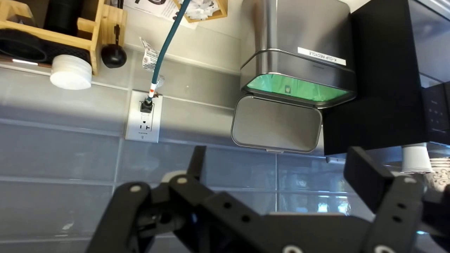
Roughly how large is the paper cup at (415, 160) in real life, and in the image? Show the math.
Physical size ≈ 5.2 cm
Opposite edges: (413, 144), (417, 172)
Size in the image = √((417 - 413)² + (172 - 144)²) = 28 px
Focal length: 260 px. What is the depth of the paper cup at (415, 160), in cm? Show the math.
Distance from the camera = focal length × physical size / size in the image = 260 × 5.2 / 28 = 48.3 cm
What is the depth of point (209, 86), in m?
0.667
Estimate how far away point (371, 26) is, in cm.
53.7
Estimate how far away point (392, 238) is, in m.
0.074
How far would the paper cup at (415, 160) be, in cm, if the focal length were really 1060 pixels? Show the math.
Distance from the camera = focal length × physical size / size in the image = 1060 × 5.2 / 28 = 196.9 cm
